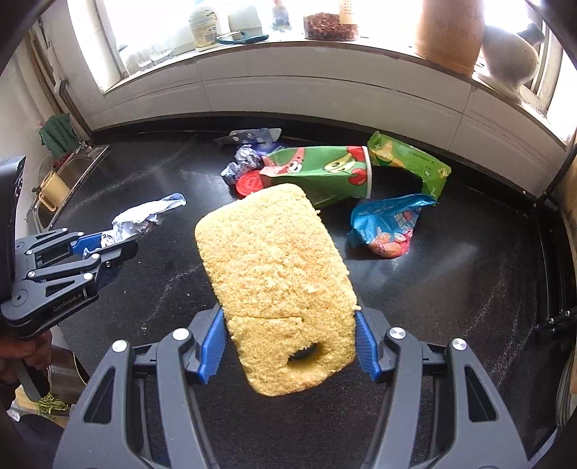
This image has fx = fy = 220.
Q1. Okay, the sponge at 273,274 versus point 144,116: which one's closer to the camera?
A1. sponge at 273,274

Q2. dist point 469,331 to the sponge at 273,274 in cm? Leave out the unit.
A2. 24.3

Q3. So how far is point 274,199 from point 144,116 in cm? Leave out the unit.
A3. 59.6

